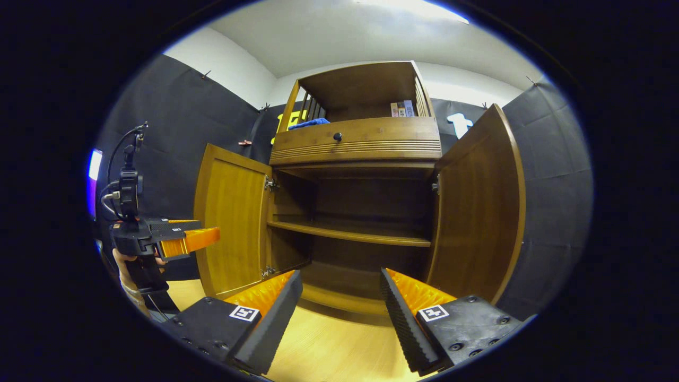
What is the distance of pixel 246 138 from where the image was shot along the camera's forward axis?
1.131m

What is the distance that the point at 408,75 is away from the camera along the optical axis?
1.835 ft

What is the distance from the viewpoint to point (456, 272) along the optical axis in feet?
0.660

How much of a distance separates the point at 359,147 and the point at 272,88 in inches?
80.24

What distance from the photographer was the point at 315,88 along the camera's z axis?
2.502ft

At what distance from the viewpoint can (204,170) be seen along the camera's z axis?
32.6cm

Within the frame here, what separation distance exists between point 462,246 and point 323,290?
0.547 meters

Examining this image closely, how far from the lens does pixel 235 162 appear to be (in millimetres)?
423

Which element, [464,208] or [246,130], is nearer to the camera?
[464,208]

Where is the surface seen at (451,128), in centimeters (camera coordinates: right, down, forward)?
(68.0, -46.4, 80.3)

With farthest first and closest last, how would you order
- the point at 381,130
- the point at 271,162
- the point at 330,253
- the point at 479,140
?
the point at 330,253
the point at 271,162
the point at 381,130
the point at 479,140

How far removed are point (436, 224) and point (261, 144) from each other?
124.6cm

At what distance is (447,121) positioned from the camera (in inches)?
32.13

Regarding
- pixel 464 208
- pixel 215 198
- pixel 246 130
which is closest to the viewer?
pixel 464 208

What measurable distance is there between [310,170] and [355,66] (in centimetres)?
60.5

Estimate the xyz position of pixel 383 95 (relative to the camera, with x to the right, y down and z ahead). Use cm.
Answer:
(23.4, -61.6, 76.5)

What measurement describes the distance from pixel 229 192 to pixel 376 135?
0.456 metres

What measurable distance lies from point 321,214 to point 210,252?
595 millimetres

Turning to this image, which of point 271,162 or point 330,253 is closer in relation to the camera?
point 271,162

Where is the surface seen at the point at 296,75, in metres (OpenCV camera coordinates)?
(-0.563, -1.724, 1.591)

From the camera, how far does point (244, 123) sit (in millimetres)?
1093

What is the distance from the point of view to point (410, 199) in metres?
0.728

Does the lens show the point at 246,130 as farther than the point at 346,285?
Yes
